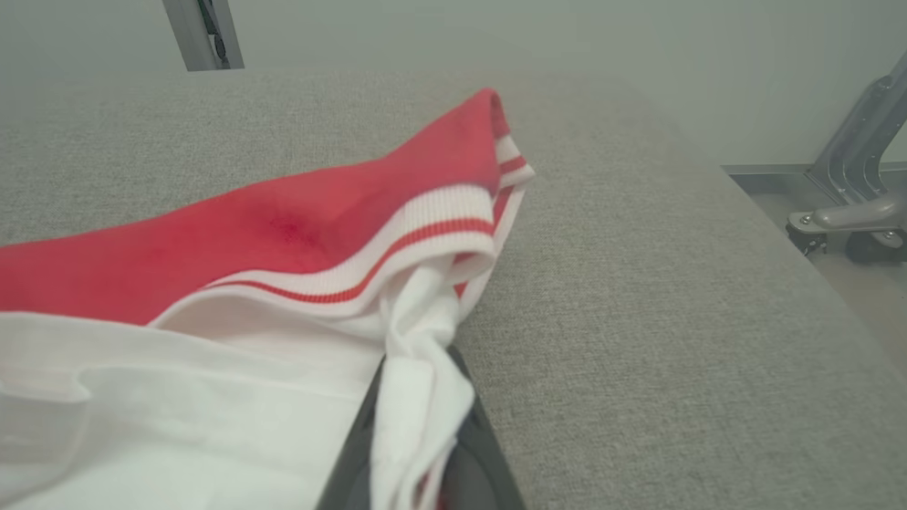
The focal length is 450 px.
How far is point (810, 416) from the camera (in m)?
0.139
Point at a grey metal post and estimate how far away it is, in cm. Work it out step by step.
Pixel: (196, 9)
Edge pixels: (168, 18), (228, 2)
Size in the image = √((228 - 168)² + (18 - 2)²) = 62 px
Physical size ≈ 7.2 cm
Distance = focal length · physical size / size in the image = 450 · 7.2 / 62 = 52.3 cm
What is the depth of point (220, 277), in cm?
15.0
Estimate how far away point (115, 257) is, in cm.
16.0
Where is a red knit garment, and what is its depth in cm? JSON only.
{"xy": [104, 265], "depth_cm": 15.7}
